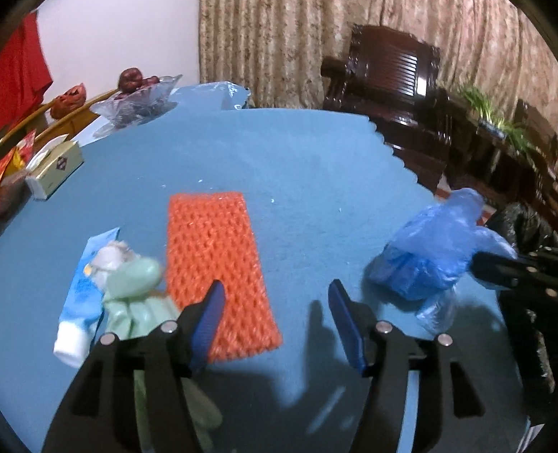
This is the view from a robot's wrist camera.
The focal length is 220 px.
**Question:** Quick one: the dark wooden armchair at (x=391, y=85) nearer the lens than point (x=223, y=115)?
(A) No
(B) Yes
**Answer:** (A)

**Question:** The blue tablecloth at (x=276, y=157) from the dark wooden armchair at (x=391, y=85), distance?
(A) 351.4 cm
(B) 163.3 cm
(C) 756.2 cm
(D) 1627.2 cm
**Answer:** (B)

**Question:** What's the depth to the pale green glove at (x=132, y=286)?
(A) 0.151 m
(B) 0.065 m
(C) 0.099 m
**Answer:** (C)

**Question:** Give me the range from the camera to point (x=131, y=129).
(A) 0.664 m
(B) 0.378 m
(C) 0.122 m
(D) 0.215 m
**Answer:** (B)

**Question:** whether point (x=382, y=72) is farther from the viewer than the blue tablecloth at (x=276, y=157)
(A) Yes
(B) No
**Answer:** (A)

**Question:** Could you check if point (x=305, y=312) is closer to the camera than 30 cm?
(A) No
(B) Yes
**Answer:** (B)

